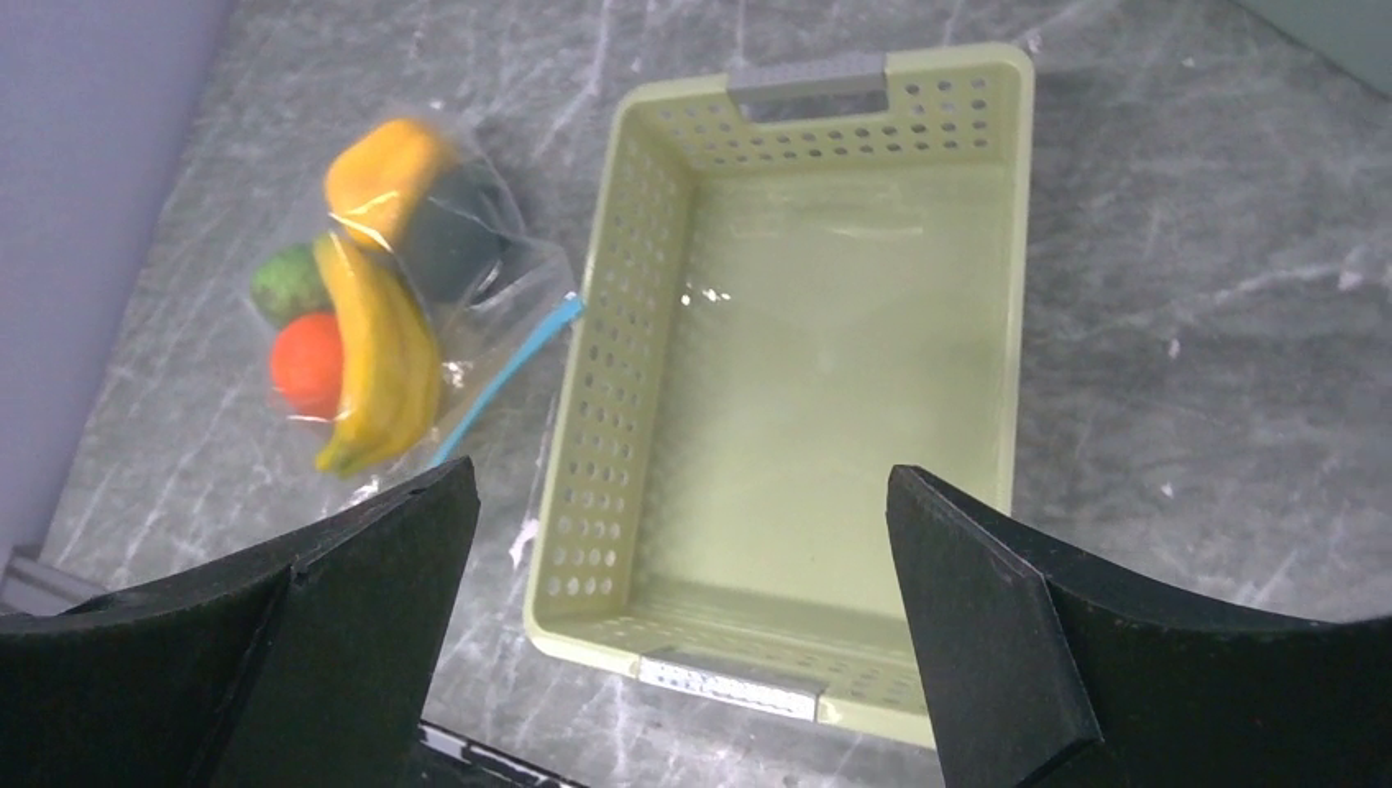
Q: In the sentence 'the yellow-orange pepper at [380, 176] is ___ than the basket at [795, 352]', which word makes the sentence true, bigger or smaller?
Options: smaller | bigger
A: smaller
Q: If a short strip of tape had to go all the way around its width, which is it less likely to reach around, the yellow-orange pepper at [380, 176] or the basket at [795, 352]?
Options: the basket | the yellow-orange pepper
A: the basket
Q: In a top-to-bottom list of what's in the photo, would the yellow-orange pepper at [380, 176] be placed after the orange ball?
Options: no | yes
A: no
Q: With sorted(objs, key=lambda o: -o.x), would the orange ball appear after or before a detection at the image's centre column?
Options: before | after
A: after
